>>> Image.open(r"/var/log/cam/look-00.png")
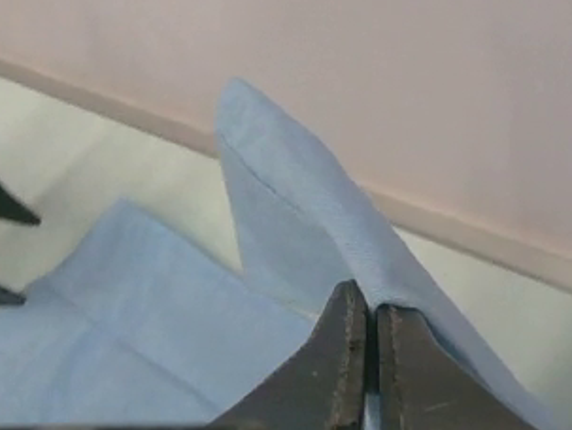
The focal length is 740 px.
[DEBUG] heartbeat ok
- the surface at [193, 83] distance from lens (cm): 64
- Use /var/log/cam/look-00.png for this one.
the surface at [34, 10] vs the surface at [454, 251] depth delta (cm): 17
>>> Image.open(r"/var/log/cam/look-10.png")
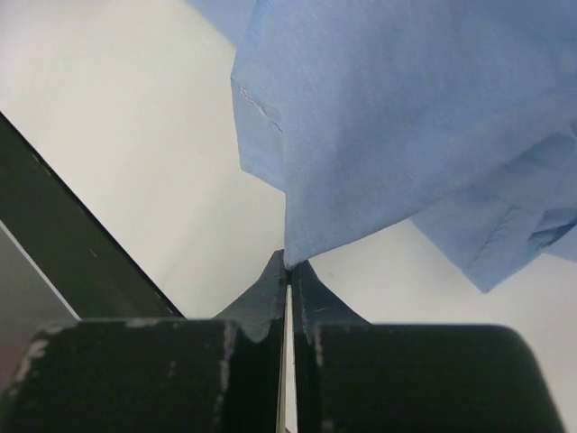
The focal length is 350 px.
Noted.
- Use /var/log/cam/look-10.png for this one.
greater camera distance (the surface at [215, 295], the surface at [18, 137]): surface at [18, 137]
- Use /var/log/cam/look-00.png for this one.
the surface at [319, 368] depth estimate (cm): 10
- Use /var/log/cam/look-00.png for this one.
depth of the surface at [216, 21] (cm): 53
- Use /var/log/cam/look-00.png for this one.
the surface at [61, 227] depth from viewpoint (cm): 73
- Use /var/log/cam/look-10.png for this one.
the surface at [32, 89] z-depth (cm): 45
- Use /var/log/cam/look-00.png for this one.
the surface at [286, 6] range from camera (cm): 46
